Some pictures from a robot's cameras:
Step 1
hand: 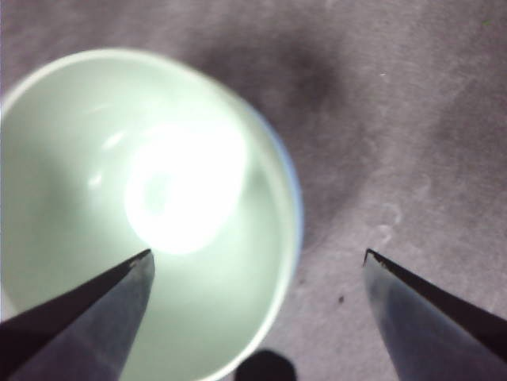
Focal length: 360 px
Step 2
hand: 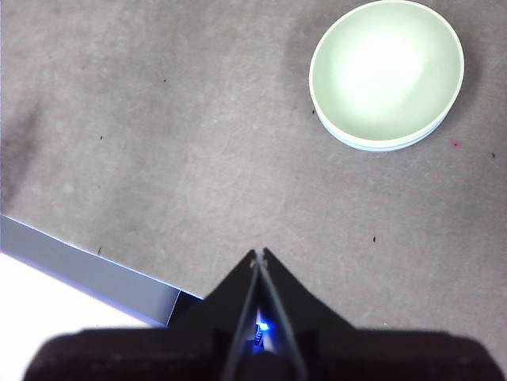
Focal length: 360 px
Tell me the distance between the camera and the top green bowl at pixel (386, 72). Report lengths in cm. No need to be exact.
The camera is separated from the top green bowl at pixel (386, 72) by 41 cm.

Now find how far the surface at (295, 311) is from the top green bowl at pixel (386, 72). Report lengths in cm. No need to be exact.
From the top green bowl at pixel (386, 72) to the surface at (295, 311) it is 38 cm.

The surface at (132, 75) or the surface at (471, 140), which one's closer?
From the camera's viewpoint, the closer of the surface at (471, 140) and the surface at (132, 75) is the surface at (471, 140).

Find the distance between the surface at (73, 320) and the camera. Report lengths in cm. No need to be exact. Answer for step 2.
From where the picture was taken, the surface at (73, 320) is about 46 cm away.

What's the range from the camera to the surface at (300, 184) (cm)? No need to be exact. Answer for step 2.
The surface at (300, 184) sits 42 cm from the camera.

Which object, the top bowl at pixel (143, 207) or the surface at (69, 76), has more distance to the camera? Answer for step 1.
Comparing the top bowl at pixel (143, 207) with the surface at (69, 76), the object at greater depth is the top bowl at pixel (143, 207).

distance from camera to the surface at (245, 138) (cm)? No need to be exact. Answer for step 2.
The surface at (245, 138) lies at roughly 45 cm from the camera.

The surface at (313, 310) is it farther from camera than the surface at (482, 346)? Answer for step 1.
Yes.

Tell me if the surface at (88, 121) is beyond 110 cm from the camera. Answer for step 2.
No.

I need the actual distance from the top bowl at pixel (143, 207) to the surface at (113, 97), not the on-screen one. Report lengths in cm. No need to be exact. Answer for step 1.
The surface at (113, 97) lies at a distance from the top bowl at pixel (143, 207) of about 7 cm.

